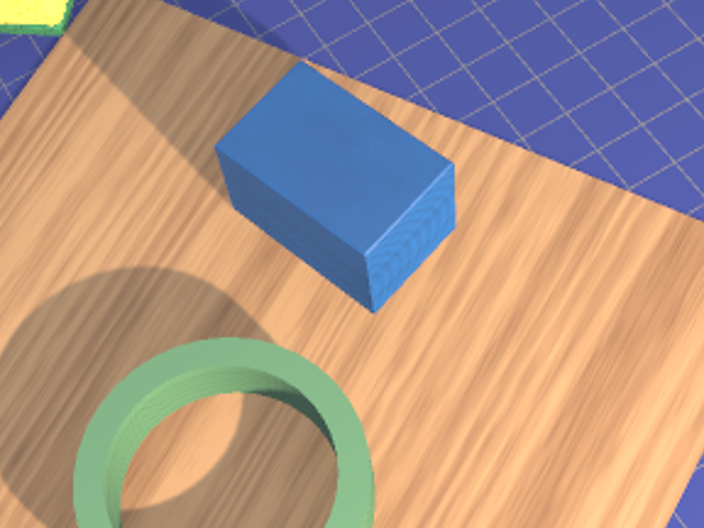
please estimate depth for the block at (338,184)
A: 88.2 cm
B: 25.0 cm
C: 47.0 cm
C
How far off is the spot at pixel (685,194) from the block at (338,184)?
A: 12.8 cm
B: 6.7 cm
A
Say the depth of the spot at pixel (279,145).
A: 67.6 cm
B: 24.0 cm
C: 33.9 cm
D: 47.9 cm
D
